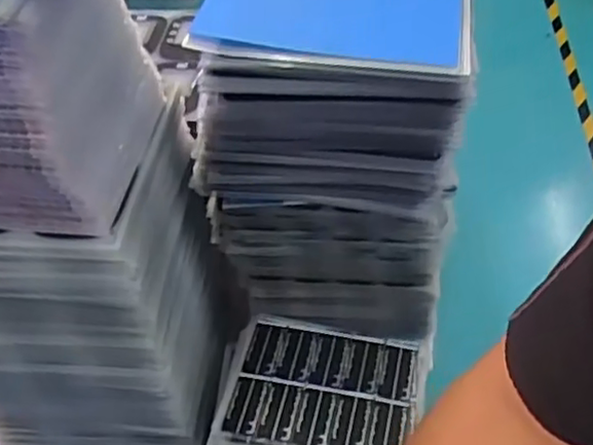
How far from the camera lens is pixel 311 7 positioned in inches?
42.82

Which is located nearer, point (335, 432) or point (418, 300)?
point (335, 432)

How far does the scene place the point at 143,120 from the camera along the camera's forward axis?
0.789 meters

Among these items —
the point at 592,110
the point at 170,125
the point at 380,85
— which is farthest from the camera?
the point at 592,110

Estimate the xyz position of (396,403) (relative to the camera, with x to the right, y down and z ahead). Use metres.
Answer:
(0.140, 0.253, 0.956)

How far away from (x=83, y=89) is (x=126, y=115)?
0.103 metres

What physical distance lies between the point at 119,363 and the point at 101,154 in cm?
29.4

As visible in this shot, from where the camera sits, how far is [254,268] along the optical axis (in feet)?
3.401

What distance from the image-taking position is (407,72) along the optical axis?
760mm

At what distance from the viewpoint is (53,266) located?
0.732 metres

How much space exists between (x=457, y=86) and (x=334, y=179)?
0.189m

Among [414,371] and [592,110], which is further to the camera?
[592,110]

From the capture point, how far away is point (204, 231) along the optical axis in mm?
991

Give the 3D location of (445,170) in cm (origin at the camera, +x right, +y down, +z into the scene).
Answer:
(18.4, -6.5, 84.3)

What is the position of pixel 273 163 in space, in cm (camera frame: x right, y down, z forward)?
(-2.7, -7.2, 85.1)

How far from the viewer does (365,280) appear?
103.1cm

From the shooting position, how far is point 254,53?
2.580ft

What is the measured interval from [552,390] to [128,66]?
0.557 meters

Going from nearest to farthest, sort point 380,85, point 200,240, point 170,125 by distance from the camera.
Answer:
point 380,85 → point 170,125 → point 200,240

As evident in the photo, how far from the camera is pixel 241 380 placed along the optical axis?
1000 mm

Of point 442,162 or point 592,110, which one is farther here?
point 592,110

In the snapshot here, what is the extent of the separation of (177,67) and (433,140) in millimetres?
436
